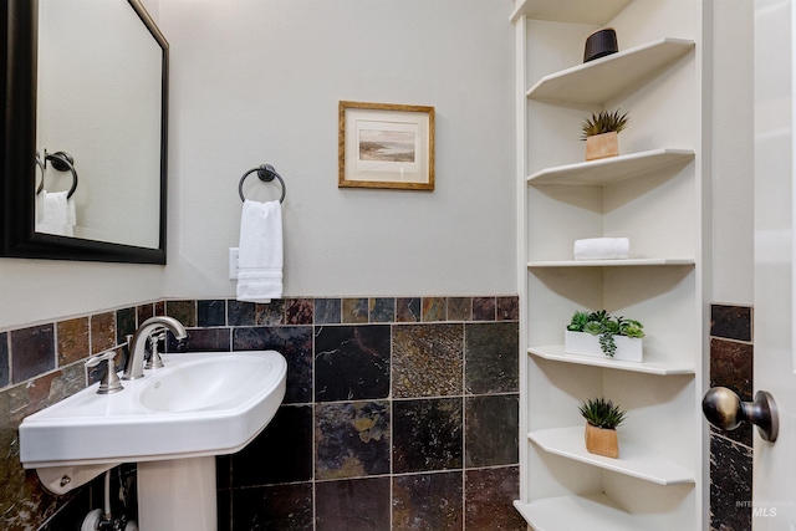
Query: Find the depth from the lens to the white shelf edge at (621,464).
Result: About 148.8 cm
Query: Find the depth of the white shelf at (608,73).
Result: About 160.6 cm
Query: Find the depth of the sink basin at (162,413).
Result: About 101.9 cm
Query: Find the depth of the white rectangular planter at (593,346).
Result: About 158.9 cm
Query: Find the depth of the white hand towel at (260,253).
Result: About 155.0 cm
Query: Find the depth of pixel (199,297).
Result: About 161.4 cm
